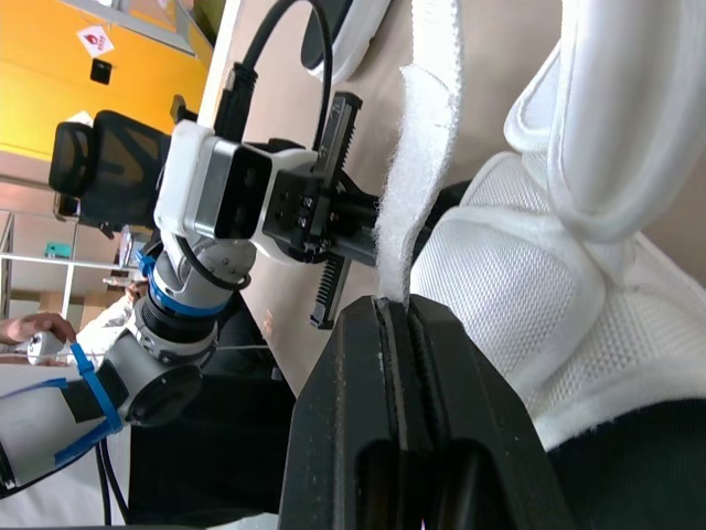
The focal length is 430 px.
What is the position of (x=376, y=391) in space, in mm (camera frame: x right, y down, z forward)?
(3, 17, 61)

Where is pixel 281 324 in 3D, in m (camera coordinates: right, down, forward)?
(-0.060, 0.047, 0.360)

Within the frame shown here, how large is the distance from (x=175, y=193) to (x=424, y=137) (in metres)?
0.128

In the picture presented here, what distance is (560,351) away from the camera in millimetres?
103

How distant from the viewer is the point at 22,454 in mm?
274

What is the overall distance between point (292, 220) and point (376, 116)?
11.9 cm

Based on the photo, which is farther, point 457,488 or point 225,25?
point 225,25

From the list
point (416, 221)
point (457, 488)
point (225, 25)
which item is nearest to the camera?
point (457, 488)

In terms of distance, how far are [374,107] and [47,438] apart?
1.021ft

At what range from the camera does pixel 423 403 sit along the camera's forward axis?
6.2 centimetres

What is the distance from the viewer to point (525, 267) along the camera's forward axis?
0.370 ft

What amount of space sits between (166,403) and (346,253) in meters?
0.223

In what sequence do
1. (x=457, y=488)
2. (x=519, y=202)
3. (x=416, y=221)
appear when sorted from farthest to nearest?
(x=519, y=202)
(x=416, y=221)
(x=457, y=488)

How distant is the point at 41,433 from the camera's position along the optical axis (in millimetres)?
283

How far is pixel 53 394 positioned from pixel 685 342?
356mm

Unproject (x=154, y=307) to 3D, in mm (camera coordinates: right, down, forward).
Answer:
(-142, 29, 308)

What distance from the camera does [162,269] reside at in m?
0.291

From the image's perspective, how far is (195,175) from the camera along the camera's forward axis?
17.3 centimetres

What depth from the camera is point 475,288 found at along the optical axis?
0.129 m

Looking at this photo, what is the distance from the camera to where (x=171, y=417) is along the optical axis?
35.3 centimetres

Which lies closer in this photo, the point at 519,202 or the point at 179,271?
the point at 519,202

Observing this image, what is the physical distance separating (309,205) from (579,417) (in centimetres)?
14.5

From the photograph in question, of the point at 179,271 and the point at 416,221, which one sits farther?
the point at 179,271
